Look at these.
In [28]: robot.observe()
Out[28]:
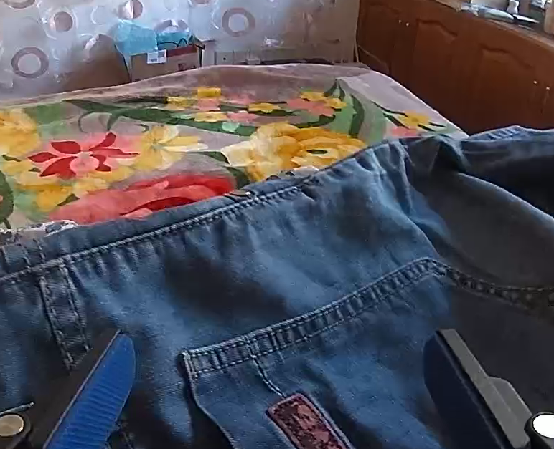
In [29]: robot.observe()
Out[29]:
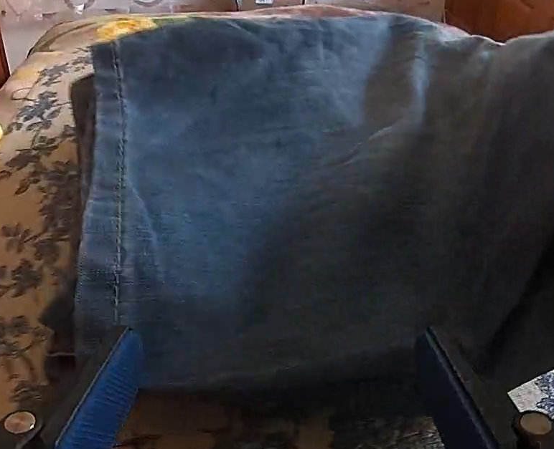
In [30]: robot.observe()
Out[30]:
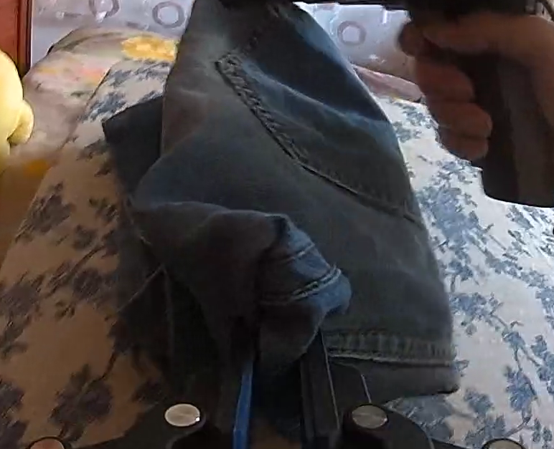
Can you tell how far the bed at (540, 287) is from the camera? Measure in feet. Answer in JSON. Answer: {"result_ft": 1.0}
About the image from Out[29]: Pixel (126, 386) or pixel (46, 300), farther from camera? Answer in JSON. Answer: {"result": "pixel (46, 300)"}
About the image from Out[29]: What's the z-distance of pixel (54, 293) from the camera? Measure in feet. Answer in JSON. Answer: {"result_ft": 0.6}
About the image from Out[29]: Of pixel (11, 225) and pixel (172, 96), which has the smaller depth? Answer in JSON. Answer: {"result": "pixel (172, 96)"}
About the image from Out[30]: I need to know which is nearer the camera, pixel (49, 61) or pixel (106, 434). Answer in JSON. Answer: {"result": "pixel (106, 434)"}
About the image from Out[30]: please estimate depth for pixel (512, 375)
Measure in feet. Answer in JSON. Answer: {"result_ft": 0.7}
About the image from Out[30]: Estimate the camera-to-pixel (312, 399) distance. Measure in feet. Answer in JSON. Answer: {"result_ft": 0.3}
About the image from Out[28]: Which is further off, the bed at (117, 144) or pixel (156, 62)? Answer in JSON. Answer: {"result": "pixel (156, 62)"}
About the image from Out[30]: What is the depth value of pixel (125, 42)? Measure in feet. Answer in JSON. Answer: {"result_ft": 4.0}
